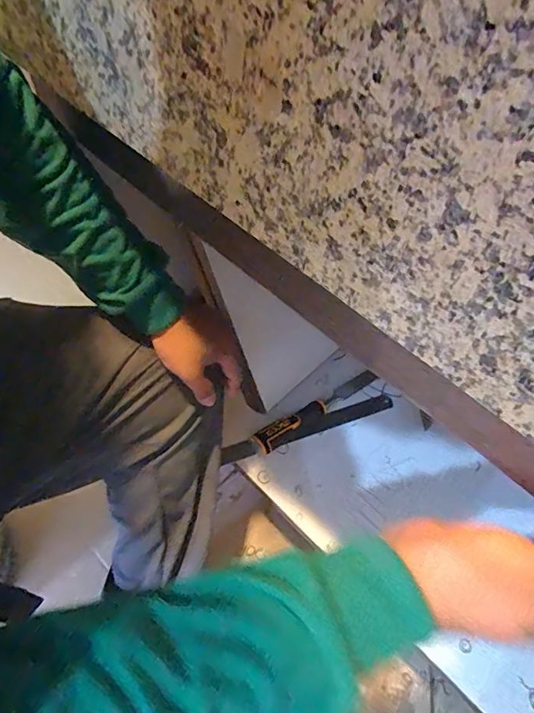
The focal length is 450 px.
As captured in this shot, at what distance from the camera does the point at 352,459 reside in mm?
709

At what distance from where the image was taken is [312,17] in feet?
0.526

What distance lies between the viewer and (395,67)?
0.492 feet

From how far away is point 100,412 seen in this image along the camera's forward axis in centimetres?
48.3

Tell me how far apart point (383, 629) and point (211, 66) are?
0.281 metres

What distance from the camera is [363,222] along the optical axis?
19.9cm

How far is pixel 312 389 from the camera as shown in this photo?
78.5 cm

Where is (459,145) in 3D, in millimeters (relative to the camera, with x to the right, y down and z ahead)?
(64, -70, 150)

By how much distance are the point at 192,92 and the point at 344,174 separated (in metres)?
0.099

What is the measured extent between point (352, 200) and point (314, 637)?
206 mm

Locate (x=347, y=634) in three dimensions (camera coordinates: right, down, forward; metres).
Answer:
(0.039, 0.135, 0.222)

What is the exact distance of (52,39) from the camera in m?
0.297

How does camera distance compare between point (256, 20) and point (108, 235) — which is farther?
point (108, 235)

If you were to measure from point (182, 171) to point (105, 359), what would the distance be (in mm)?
272

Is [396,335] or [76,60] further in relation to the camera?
[76,60]

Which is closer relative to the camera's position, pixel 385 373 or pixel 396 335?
pixel 396 335

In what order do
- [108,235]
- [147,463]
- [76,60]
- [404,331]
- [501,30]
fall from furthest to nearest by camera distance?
1. [147,463]
2. [108,235]
3. [76,60]
4. [404,331]
5. [501,30]

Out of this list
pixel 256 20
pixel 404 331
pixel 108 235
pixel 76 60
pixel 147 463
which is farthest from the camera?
pixel 147 463

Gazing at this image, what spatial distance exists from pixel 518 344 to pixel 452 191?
66 mm

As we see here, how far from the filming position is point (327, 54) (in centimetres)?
16.5

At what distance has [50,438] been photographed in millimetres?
458

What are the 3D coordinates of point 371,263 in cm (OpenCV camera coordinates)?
(4.9, -4.3, 21.0)

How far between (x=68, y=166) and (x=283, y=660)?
16.28 inches
